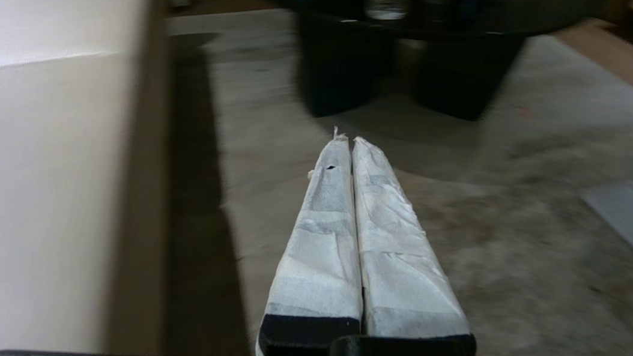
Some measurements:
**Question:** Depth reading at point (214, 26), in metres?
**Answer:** Estimated at 1.759 m.

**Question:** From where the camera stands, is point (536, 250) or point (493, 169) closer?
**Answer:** That would be point (536, 250).

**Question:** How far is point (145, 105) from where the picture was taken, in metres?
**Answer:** That's 0.685 m.

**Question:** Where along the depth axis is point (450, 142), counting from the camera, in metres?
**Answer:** Its depth is about 1.201 m.

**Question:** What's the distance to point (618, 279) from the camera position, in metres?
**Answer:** I'd estimate 0.870 m.

